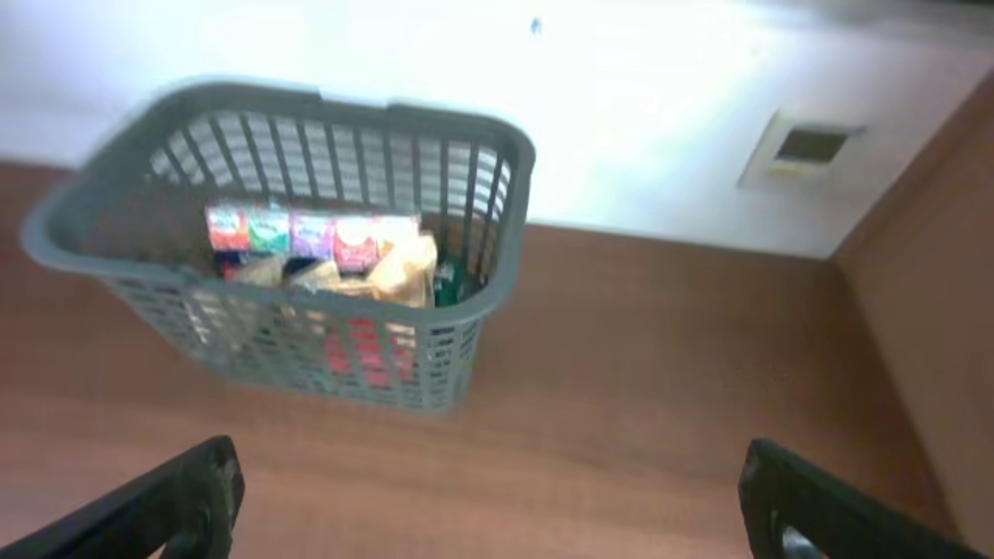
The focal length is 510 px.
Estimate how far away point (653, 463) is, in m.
0.62
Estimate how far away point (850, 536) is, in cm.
6.7
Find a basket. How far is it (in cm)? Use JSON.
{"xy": [233, 140], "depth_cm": 64.5}
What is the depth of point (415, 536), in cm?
55.0
